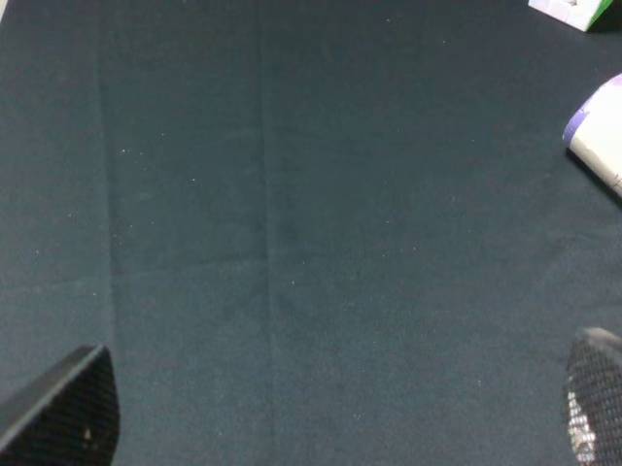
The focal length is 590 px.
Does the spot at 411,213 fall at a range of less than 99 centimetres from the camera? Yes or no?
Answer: Yes
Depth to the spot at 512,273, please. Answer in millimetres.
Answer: I'd say 391 millimetres.
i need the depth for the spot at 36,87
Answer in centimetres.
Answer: Roughly 48.3 centimetres from the viewpoint.
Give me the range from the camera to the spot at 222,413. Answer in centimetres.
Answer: Estimated at 34.7 centimetres.
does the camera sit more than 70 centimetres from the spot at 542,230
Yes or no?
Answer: No
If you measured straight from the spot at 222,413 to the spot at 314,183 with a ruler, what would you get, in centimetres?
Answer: Roughly 17.3 centimetres.
